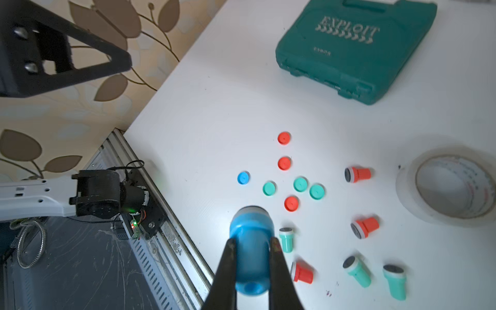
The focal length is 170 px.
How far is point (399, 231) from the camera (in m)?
0.269
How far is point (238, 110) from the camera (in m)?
0.448
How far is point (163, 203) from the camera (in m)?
0.448
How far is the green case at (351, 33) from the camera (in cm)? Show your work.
Actual span ≈ 23.5 cm
Edges: (302, 12), (407, 58)
Apparent span = √((407 - 302)² + (58 - 12)²) = 115 px
Distance from the camera = focal length × actual span / apparent span = 170 × 23.5 / 115 = 34.7 cm
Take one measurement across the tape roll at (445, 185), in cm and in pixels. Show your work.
Actual span ≈ 9.7 cm
Edges: (446, 148), (446, 224)
Apparent span = 224 - 148 = 76 px
